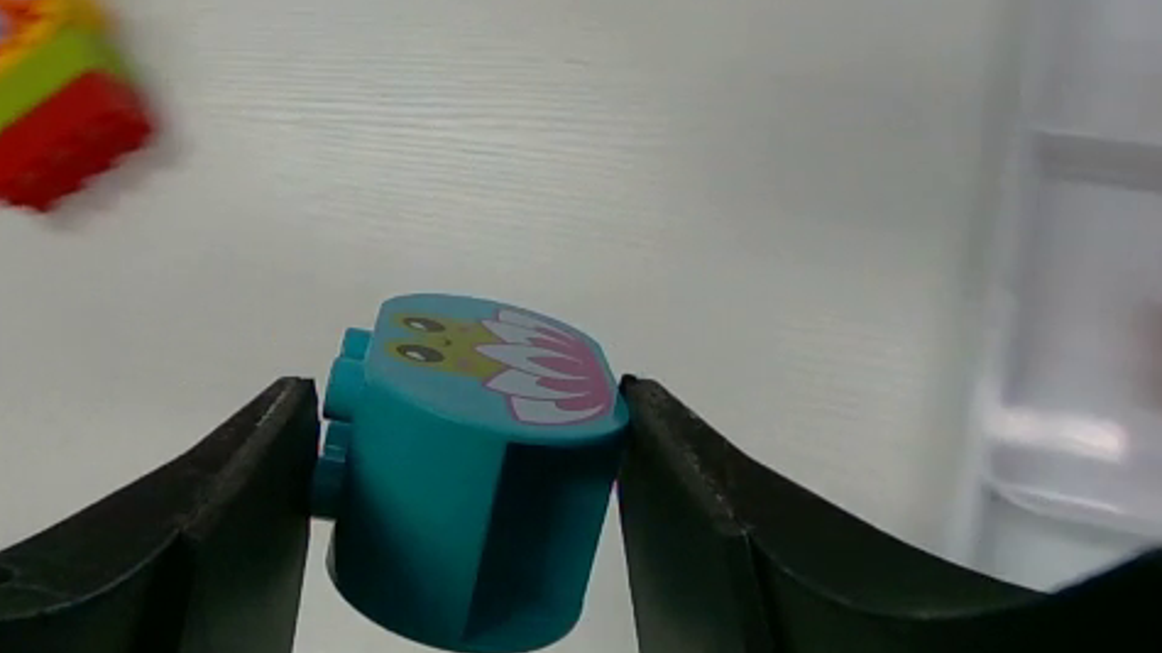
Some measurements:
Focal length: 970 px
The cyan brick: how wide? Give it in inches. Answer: About 1.5in.
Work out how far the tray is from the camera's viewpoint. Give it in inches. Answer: About 10.6in.
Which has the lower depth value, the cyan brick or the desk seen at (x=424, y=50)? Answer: The cyan brick.
